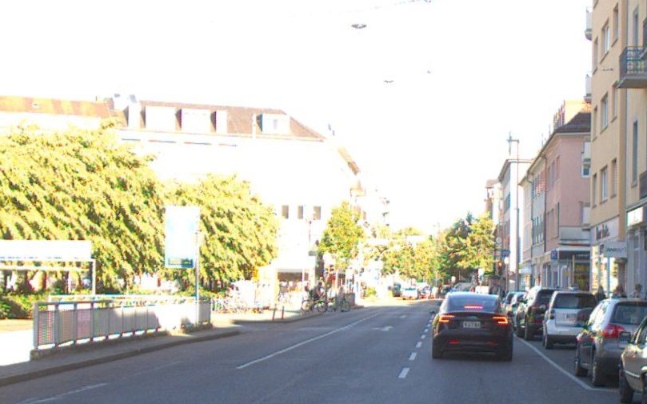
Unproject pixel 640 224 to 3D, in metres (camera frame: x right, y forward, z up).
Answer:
(11.64, 46.85, -0.75)

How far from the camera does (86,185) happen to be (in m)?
53.2

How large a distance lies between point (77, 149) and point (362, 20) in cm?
2204

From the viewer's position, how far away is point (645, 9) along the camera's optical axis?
153 ft

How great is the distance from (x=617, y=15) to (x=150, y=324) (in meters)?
28.7

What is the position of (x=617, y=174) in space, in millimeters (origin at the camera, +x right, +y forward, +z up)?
(12790, 55723, 1181)

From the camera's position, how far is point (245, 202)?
234ft

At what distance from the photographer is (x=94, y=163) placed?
182 feet

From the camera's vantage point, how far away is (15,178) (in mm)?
49300

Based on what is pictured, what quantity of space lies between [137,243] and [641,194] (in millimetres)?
22362

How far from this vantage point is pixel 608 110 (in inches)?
2339

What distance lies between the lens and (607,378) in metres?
21.8

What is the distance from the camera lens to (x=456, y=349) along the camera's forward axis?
101 ft

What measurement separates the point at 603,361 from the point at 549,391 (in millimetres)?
2683

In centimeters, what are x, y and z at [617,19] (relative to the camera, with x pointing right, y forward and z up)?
(1282, 5609, 759)

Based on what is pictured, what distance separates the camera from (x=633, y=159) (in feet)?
162
